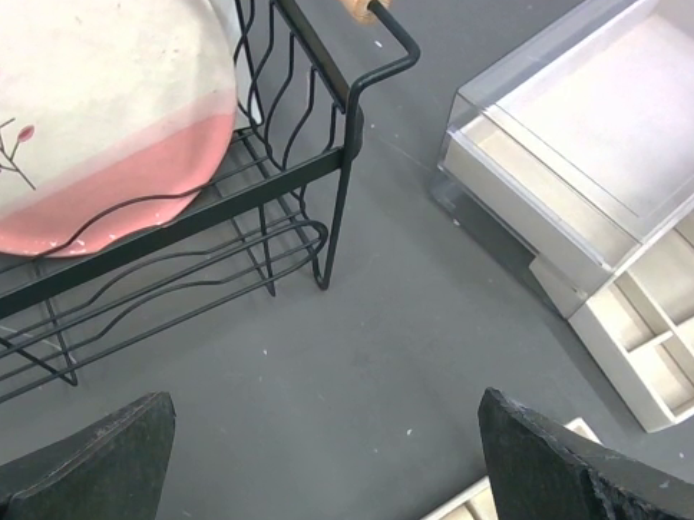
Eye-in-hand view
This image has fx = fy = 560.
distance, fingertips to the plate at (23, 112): 27.8 centimetres
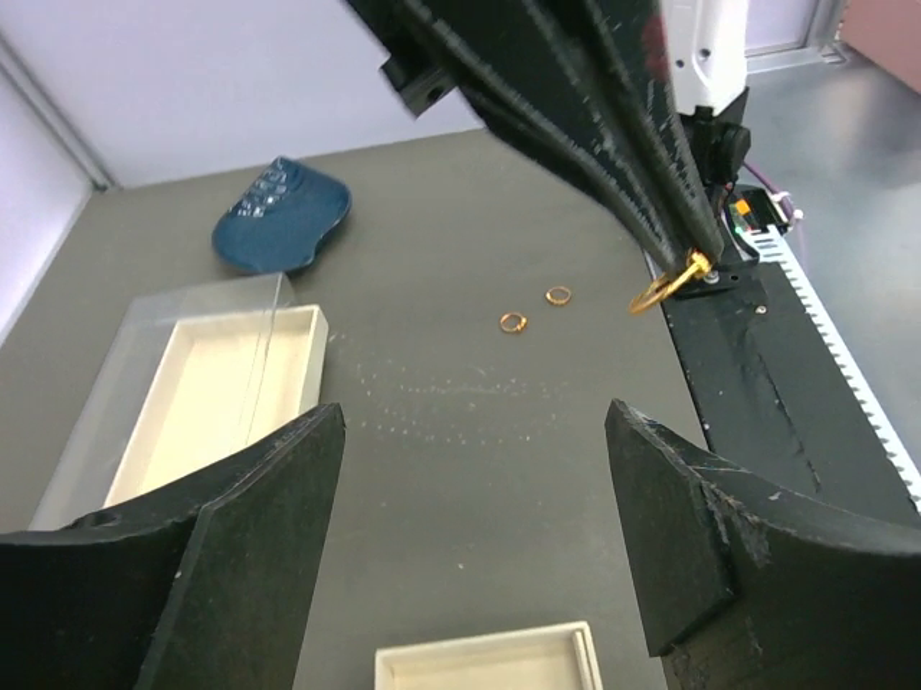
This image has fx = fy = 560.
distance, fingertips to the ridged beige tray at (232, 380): 38.9 centimetres
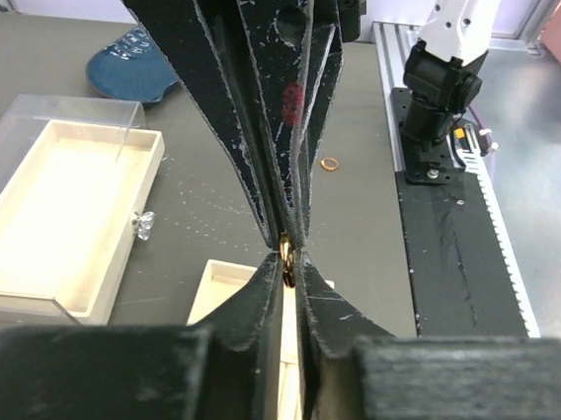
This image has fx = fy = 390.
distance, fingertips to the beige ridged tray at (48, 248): 33.1 centimetres
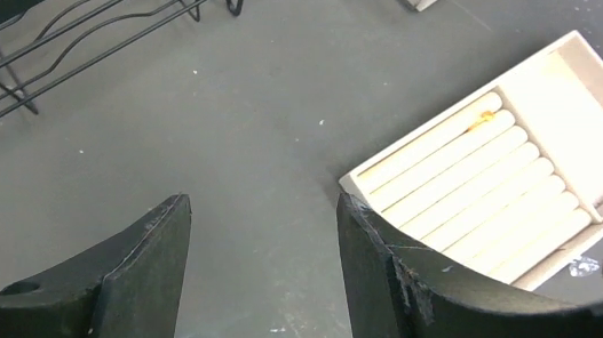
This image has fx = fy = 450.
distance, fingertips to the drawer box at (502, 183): 26.1 centimetres
